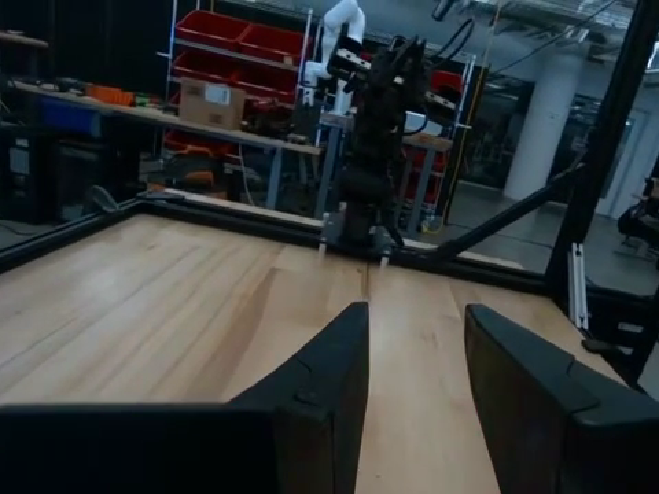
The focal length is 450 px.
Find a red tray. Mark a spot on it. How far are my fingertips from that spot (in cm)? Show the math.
Where the fingertips would meet: at (428, 328), depth: about 11.0 cm
Red tray: at (206, 28), depth: about 387.4 cm
Forward = object depth - fingertip depth = 387.4 - 11.0 = 376.4 cm
Right of the fingertips: about -159.7 cm
Down from the fingertips: about -197.9 cm
Straight-line distance = sqrt(forward^2 + right^2 + down^2) = sqrt(376.4^2 + (-159.7)^2 + (-197.9)^2) = 454.3 cm
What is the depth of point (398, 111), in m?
0.602
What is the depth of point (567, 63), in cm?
509.9
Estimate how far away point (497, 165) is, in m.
5.278
